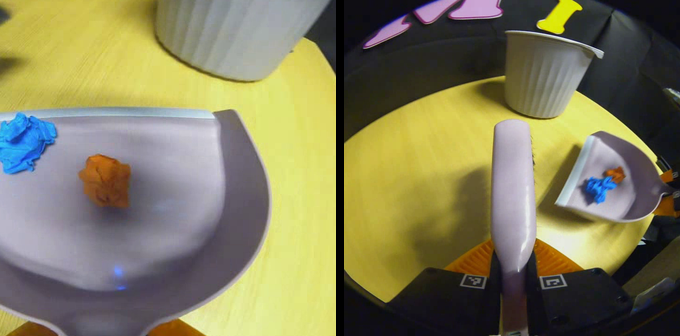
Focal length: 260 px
How far does the camera sit from the orange paper ball at (x=106, y=180) in inches? A rough figure will do.
Estimated at 7 in.
What's the camera's distance to the round yellow table at (x=310, y=236) in inches? A rough figure will do.
The camera is 9 in from the round yellow table at (x=310, y=236).
Compared with the lilac dustpan at (x=102, y=252), is the surface at (x=261, y=56) closer to the camera?
No.
Check the photo: how much farther is the surface at (x=83, y=12) than the surface at (x=37, y=166) in inches? A rough figure will do.
Roughly 7 in farther from the camera.
Find which of the surface at (x=37, y=38) and the surface at (x=85, y=200) lies farther from the camera.
The surface at (x=37, y=38) sits farther back.
